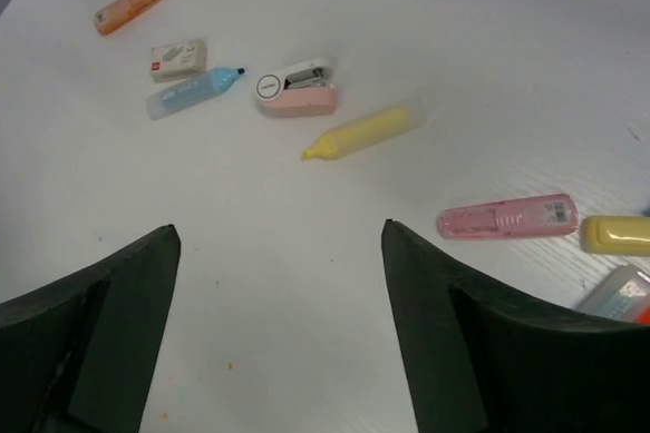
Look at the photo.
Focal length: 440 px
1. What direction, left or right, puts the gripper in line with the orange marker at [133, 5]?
left
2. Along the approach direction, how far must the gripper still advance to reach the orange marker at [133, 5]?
13.9 inches
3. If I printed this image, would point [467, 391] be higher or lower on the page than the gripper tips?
lower
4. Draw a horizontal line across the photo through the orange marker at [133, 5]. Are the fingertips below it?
yes
